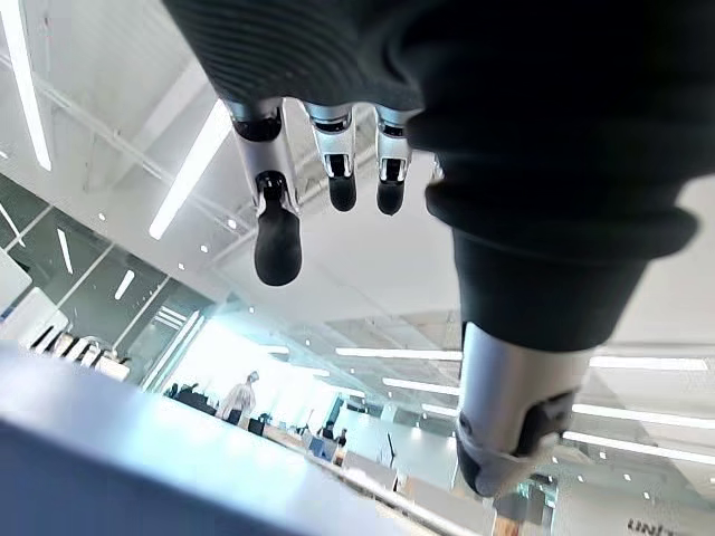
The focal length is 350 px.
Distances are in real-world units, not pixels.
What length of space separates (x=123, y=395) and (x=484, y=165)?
16.2 cm

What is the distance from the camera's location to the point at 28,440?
91 millimetres

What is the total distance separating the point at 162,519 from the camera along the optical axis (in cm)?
10.2

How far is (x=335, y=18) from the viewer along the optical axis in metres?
0.061

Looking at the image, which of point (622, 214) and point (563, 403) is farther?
point (563, 403)

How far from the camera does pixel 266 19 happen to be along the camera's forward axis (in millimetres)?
65

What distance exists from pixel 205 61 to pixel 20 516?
11.9cm

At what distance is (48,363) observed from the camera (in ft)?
0.441

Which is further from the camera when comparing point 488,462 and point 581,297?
point 488,462

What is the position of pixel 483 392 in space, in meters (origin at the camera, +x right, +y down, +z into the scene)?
(0.027, 0.024, 0.081)

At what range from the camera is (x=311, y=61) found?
0.072 meters

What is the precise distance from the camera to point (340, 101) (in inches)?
3.40

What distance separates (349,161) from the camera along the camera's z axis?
177 millimetres

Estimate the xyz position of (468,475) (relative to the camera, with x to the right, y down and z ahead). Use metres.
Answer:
(0.038, 0.068, 0.128)

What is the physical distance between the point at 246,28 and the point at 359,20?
0.023 metres

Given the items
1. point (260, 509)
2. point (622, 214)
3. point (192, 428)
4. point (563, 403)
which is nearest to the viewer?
point (622, 214)

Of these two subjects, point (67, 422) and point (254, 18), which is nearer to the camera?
point (254, 18)

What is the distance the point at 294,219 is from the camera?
0.424 ft

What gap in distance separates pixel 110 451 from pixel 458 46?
0.124 meters

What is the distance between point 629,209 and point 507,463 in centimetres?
6.5

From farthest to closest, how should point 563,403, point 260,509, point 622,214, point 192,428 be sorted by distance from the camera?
1. point 192,428
2. point 260,509
3. point 563,403
4. point 622,214

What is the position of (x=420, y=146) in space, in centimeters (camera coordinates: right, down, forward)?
(1.1, -2.7, 6.7)

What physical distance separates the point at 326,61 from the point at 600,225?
0.059 m
